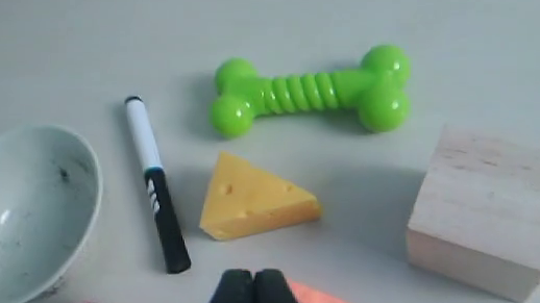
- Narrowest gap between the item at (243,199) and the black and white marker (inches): 0.8
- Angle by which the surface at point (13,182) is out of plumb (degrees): 27
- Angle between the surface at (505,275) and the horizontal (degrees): 88
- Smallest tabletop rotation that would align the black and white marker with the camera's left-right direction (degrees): 70
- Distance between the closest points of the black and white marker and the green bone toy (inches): 1.8
